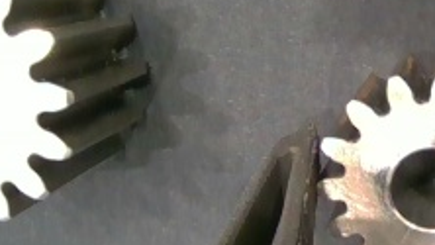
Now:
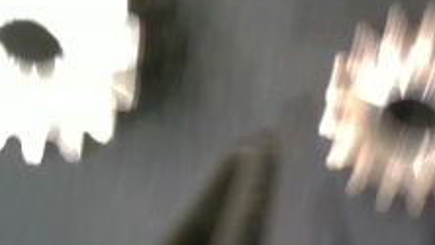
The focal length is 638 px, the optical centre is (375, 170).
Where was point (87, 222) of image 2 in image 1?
out of view
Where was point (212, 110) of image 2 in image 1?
[185, 151]
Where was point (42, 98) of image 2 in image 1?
out of view
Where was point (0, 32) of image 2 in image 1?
out of view
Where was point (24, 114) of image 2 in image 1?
out of view
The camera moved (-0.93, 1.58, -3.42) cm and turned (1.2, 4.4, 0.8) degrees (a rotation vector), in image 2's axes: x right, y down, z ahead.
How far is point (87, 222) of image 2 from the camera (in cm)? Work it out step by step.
In image 1: out of view, so can't triangulate
Depth by eye ≈ 18.7 cm
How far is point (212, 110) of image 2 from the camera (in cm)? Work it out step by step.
In image 1: (185, 151)
Lens distortion: small
With the camera's turn undone = (185, 151) rotated by (-1.2, -4.4, -0.8) degrees = (130, 167)
Shift in x = 130 - 212 = -82 px
Pixels from centre = 130 - 375 = -245 px
Depth = (focal length * move right - pixels from centre * move ahead) / shift = (638 * (-0.93) - (-245) * (-3.42)) / (-82) = (-593.34 - 837.9) / (-82) = -1431.24 / (-82) = 17.5 cm
